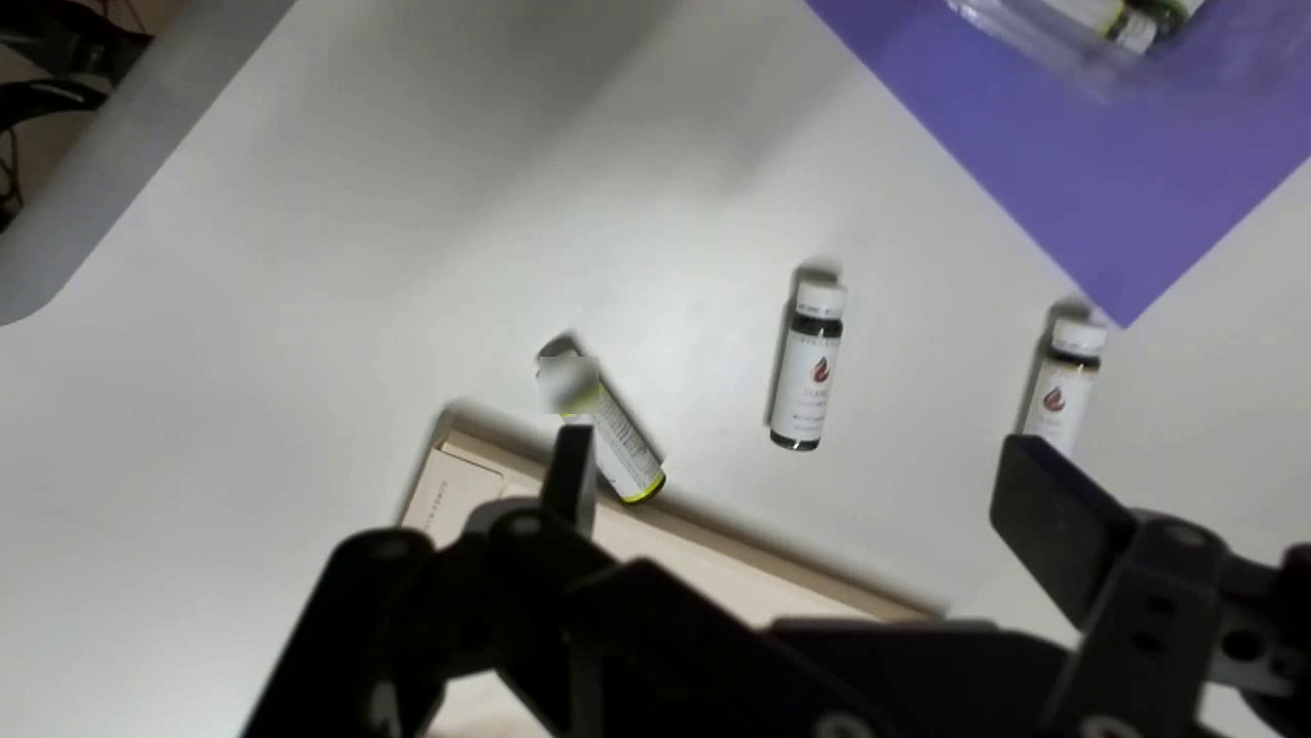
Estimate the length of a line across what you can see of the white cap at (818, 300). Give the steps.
Actual span ≈ 2.2 cm
Opposite edges: (797, 297), (845, 304)
Apparent span = √((845 - 797)² + (304 - 297)²) = 49 px
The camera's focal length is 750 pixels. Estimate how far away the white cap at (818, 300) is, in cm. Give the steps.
Distance from the camera = focal length · actual span / apparent span = 750 · 2.2 / 49 = 33.7 cm
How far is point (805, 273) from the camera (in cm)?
34.9
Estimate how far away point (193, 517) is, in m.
0.363
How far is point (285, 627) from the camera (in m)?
0.385
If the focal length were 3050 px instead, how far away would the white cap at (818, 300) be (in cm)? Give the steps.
Distance from the camera = focal length · actual span / apparent span = 3050 · 2.2 / 49 = 136.9 cm
